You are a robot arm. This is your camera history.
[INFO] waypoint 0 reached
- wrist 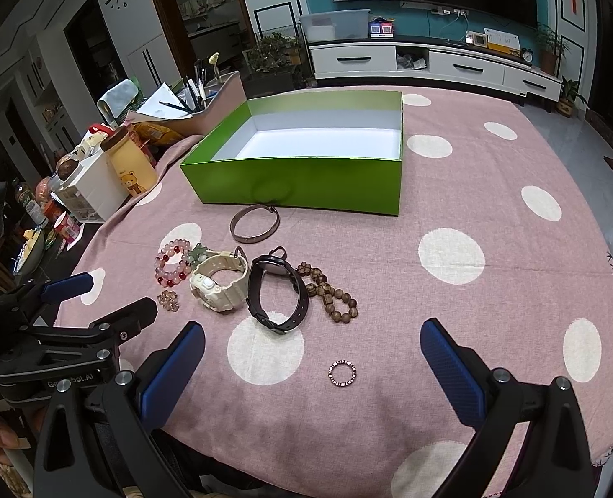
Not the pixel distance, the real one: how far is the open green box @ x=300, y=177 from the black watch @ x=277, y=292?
4.7 inches

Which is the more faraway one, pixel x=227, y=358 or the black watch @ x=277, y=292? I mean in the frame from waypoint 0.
The black watch @ x=277, y=292

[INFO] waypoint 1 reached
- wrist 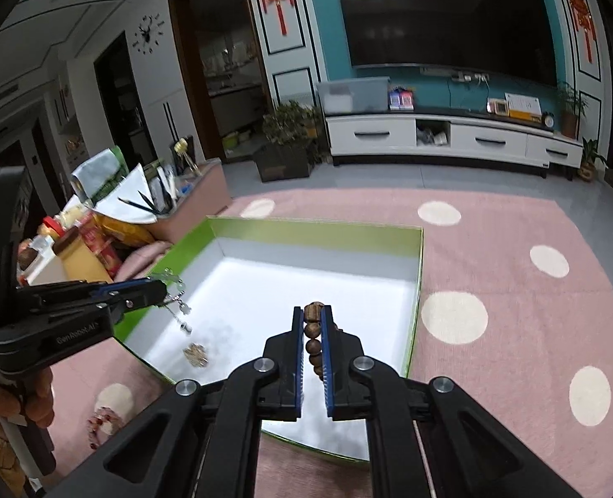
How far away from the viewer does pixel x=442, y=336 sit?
8.2 inches

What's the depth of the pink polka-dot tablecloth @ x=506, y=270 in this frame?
9.7 inches

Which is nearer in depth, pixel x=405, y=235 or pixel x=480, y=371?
Pixel x=480, y=371

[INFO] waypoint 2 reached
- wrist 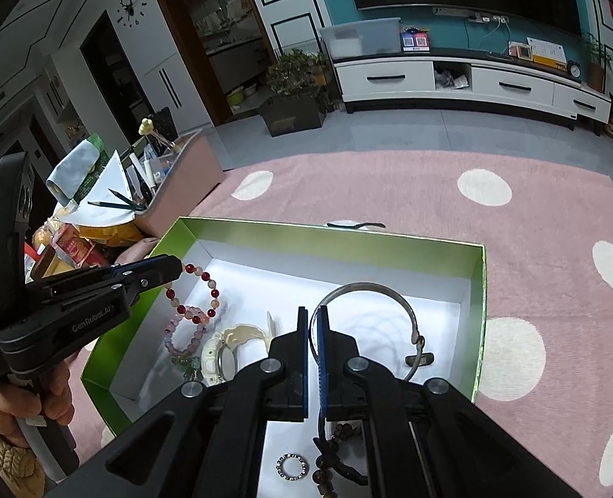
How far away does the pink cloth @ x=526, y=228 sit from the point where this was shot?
7.7 inches

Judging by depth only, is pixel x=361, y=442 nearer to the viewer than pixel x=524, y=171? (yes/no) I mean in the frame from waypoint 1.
Yes

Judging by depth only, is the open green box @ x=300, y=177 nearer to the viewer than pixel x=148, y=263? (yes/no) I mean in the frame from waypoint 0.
Yes

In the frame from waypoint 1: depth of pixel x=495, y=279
9.5 inches

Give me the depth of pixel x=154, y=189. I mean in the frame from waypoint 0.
16.7 inches

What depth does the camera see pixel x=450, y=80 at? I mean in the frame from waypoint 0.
52.5 inches

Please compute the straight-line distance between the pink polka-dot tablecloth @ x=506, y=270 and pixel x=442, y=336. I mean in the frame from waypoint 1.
5.3 inches

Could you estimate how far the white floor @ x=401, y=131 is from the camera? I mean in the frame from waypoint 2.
48.9 inches

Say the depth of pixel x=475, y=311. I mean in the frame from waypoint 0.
7.4 inches

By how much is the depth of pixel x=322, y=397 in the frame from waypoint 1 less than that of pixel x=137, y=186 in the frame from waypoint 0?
8.8 inches

